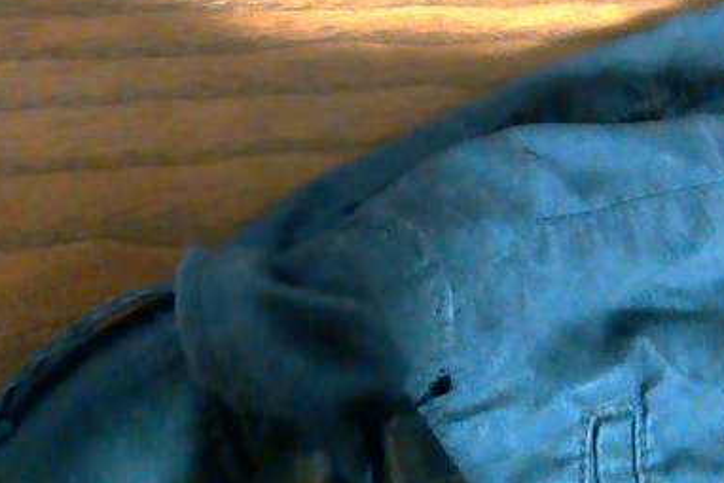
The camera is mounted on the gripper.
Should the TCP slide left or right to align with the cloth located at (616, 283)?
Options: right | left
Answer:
right
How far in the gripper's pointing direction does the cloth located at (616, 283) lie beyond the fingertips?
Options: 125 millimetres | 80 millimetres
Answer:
80 millimetres
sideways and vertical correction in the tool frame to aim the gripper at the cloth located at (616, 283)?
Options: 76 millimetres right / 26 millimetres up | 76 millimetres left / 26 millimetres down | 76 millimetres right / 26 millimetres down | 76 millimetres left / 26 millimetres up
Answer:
76 millimetres right / 26 millimetres down
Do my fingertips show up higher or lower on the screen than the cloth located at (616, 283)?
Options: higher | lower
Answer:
lower
